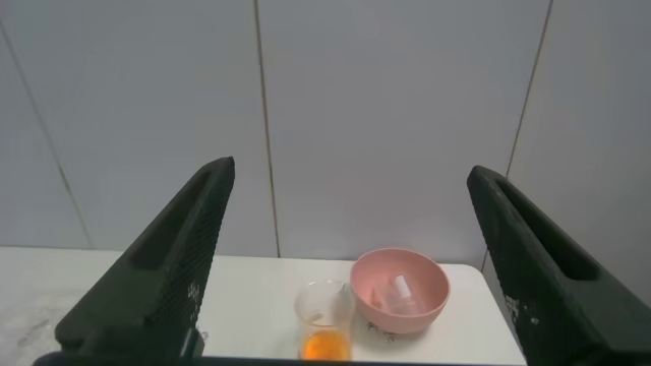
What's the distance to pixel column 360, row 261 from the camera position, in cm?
53.5
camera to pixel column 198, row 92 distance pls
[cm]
51.9
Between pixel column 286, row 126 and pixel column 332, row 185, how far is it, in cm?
12.9
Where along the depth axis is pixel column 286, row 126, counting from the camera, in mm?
536
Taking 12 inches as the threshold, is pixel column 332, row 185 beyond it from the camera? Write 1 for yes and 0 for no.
1
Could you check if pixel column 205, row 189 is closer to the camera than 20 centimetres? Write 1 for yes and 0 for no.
1
